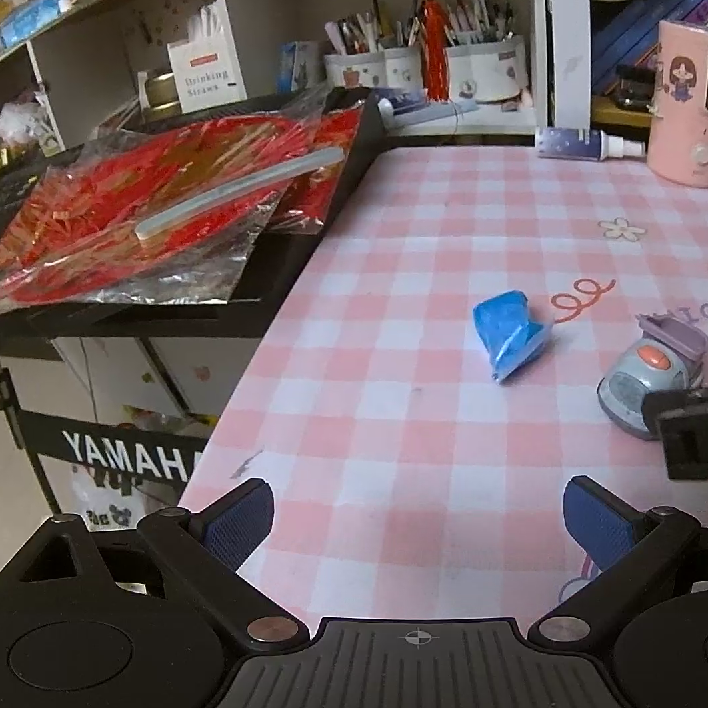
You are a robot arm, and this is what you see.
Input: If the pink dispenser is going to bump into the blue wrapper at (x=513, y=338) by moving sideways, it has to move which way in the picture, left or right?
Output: left
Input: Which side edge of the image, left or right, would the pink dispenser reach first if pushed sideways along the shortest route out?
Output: right
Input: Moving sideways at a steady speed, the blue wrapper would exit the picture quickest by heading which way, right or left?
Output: right
